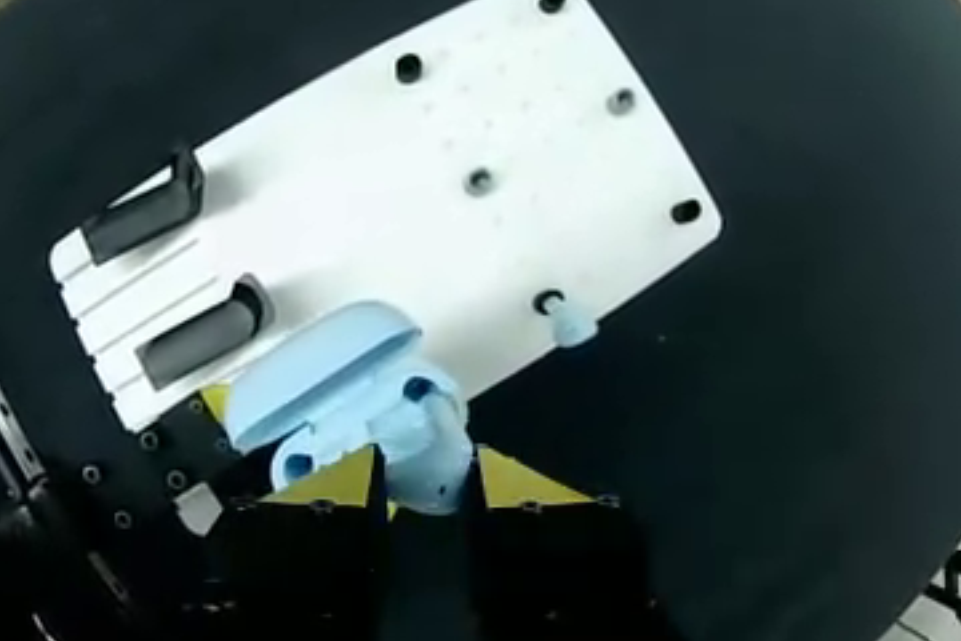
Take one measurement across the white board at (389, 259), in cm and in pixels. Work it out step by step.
Physical size ≈ 15.7 cm
Edge pixels: (294, 91), (465, 394)
Size in pixels = √((465 - 294)² + (394 - 91)²) = 348 px
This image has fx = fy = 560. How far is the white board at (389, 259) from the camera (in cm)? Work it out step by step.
Depth = focal length × physical size / size in pixels = 560 × 15.7 / 348 = 25.3 cm
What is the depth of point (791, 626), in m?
0.240
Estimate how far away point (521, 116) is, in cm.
25.2
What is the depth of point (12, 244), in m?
0.245
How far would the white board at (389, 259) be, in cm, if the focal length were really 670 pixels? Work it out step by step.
Depth = focal length × physical size / size in pixels = 670 × 15.7 / 348 = 30.2 cm
